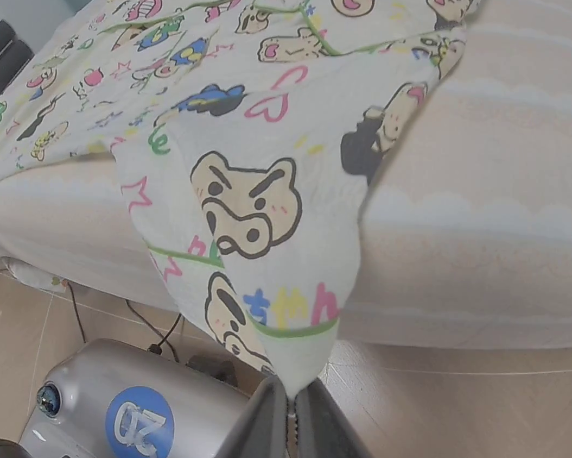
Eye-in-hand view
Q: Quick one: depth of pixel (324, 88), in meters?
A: About 0.124 meters.
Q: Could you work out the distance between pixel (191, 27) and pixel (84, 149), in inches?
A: Approximately 5.7 inches.
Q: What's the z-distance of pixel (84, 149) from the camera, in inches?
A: Somewhere near 6.5 inches.
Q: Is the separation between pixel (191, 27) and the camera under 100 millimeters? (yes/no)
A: no
